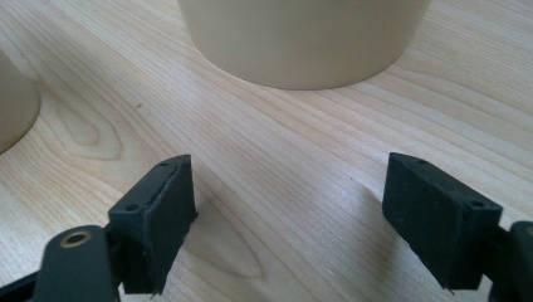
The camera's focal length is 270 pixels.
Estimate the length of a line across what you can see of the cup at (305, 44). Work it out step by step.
Physical span ~ 10.6 cm
Edges: (196, 44), (406, 44)
Apparent span = 406 - 196 = 210 px
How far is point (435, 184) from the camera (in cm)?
6.8
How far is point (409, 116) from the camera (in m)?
0.126
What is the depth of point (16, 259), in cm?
9.4
